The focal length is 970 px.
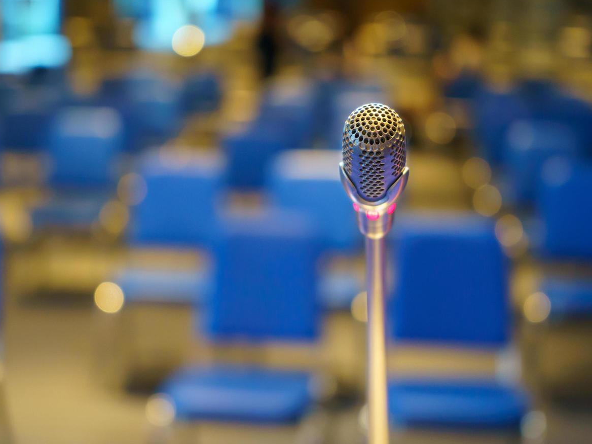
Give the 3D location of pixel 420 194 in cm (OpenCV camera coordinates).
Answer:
(125, -27, 970)

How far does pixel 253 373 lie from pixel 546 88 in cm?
755

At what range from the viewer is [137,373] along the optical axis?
489 cm

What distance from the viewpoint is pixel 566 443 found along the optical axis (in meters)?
4.21

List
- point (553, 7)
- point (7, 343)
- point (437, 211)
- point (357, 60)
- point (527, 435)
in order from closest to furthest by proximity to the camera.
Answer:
1. point (527, 435)
2. point (7, 343)
3. point (437, 211)
4. point (553, 7)
5. point (357, 60)

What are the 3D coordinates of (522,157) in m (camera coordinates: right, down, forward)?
(1.45, -0.41, 6.22)

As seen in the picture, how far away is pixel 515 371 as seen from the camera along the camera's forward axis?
356 centimetres

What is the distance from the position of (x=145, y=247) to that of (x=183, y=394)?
1.73 metres

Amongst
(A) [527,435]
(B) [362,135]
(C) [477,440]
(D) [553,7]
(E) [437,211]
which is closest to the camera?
(B) [362,135]

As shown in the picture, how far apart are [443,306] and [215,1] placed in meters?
14.9

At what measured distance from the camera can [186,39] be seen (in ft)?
53.6

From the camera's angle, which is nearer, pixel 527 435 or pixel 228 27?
pixel 527 435

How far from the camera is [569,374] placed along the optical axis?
5.03 m

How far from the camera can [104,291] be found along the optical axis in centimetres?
472

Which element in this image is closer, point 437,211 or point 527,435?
point 527,435

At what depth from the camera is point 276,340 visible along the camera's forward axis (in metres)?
3.62

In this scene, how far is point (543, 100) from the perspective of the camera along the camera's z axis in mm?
9287

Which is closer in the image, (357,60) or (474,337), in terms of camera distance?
(474,337)

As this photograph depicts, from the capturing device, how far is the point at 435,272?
3.59 m

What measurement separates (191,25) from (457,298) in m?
13.8

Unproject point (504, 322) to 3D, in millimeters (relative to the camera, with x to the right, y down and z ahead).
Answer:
(761, 367, 3553)

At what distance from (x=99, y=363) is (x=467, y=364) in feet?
6.26

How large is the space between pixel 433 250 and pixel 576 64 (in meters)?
8.78
